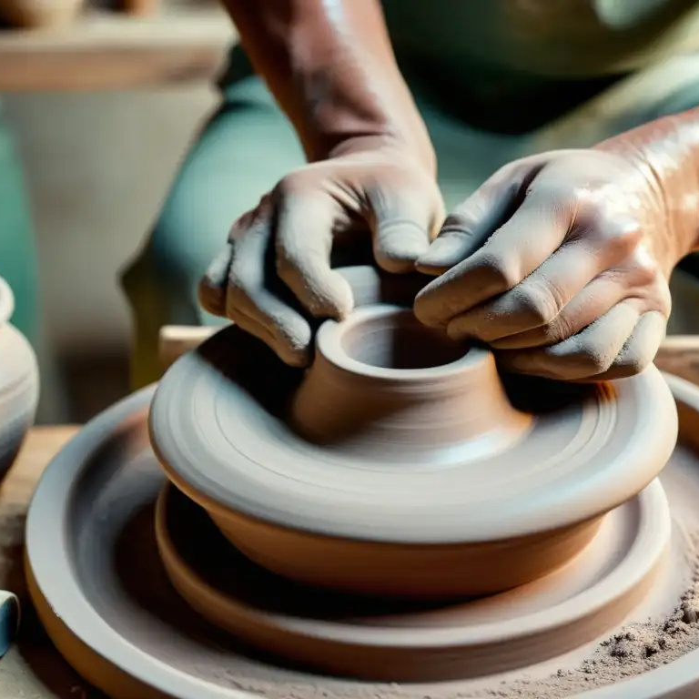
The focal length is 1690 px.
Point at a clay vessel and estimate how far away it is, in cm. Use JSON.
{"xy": [402, 454], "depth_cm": 74.1}
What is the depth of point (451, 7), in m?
1.071
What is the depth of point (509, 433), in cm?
75.8
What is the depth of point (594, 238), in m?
0.768
